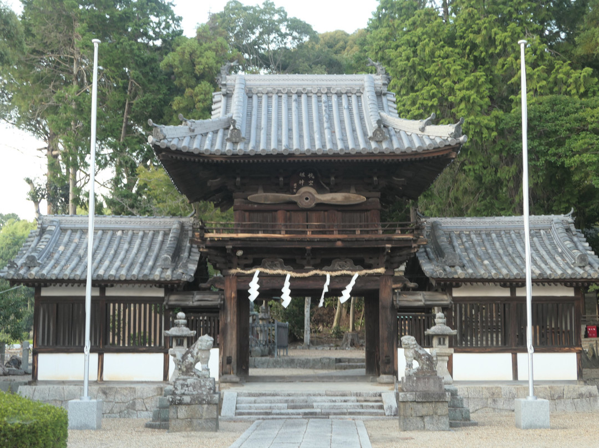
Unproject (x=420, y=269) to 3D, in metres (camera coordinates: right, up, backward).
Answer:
(3.46, -1.29, -19.72)

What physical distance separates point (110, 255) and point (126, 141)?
1974 cm

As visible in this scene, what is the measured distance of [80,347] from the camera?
1728 cm

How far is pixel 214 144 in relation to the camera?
16797 mm

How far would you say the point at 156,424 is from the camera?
13.8 meters

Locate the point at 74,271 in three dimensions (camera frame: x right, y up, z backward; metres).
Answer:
(-5.62, -1.18, -17.19)

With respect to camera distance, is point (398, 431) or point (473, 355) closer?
point (398, 431)

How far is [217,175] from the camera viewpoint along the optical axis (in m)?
17.3

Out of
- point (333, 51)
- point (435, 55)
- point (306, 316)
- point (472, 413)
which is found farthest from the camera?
point (333, 51)

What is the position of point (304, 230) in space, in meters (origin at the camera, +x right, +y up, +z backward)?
(0.13, -0.15, -16.62)

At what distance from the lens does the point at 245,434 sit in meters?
11.9

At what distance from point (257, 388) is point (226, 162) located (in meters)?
5.49

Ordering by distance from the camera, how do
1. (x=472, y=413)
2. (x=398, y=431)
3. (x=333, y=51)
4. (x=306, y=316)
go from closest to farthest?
1. (x=398, y=431)
2. (x=472, y=413)
3. (x=306, y=316)
4. (x=333, y=51)

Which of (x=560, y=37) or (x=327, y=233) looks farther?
(x=560, y=37)

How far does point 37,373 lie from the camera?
17.2 metres

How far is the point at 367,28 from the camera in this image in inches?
1539

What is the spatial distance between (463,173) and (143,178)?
14.5 meters

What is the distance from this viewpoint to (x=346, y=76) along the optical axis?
20453 mm

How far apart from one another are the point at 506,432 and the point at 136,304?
9.55 metres

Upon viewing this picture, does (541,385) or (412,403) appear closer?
(412,403)

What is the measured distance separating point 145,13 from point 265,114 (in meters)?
24.9

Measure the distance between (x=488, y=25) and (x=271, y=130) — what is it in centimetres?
1578

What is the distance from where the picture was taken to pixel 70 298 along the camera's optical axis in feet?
57.3
